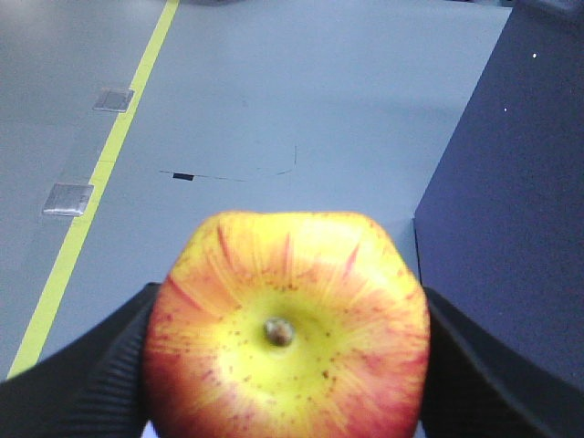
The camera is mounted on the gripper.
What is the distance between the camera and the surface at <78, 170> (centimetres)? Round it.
Approximately 142 cm.
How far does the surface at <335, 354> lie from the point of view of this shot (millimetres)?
Somewhere near 103 mm.
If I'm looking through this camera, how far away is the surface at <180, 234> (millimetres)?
1300 mm or so.
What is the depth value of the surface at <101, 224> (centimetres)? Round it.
131 cm or so.
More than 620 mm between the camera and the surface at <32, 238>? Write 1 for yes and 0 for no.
1
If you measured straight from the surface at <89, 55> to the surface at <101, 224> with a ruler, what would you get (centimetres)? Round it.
Somewhere around 82 cm.
